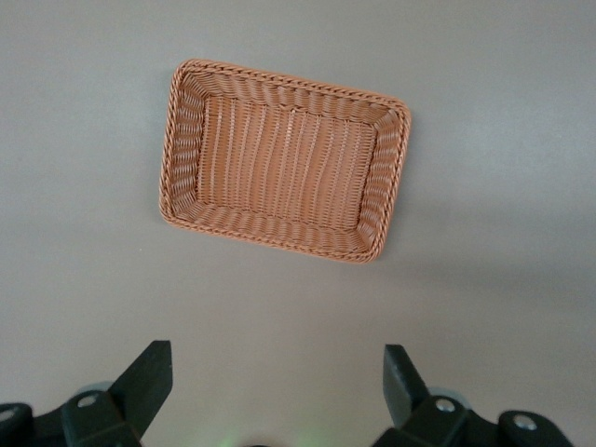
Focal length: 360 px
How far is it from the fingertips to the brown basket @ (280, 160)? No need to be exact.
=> Approx. 0.45 meters
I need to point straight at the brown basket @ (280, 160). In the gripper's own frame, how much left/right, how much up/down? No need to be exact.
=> 0.02 meters left / 0.13 meters up
